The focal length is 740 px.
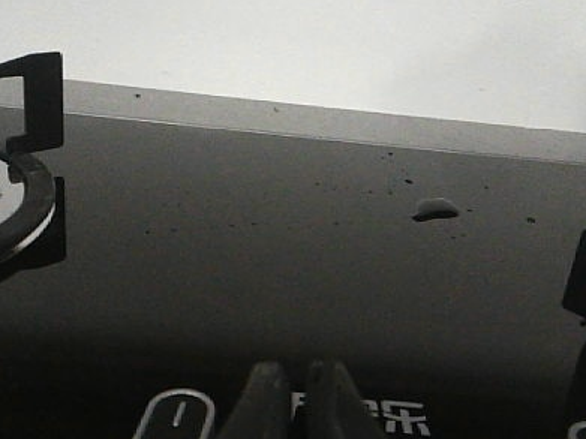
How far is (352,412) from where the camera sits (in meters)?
0.096

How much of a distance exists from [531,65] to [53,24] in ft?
1.163

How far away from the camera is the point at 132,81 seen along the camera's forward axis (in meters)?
0.559

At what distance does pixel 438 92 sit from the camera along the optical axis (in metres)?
0.562

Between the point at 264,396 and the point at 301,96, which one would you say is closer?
the point at 264,396

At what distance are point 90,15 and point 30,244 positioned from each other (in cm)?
26.8

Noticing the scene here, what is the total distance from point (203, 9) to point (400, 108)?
0.545ft

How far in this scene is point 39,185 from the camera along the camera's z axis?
35.5 centimetres

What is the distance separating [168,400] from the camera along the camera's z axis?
0.548 feet

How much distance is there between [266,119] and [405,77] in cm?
11.5

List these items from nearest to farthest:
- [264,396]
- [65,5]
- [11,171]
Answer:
[264,396] → [11,171] → [65,5]

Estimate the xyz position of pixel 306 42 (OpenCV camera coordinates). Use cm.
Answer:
(1.0, -13.1, 54.6)

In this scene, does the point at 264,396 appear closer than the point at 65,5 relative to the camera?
Yes

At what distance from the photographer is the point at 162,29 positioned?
542mm

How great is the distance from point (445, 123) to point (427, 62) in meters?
0.048

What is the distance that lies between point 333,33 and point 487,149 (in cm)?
14.1

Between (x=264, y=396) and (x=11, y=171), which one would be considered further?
(x=11, y=171)

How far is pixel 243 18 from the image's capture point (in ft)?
1.766

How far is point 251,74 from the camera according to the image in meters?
0.557

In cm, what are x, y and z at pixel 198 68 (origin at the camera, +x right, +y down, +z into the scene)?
(-7.1, -11.4, 55.5)

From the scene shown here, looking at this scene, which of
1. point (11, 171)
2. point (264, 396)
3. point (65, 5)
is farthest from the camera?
point (65, 5)

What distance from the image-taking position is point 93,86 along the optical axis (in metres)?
0.554

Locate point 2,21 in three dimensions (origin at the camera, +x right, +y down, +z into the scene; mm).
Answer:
(-211, -144, 540)
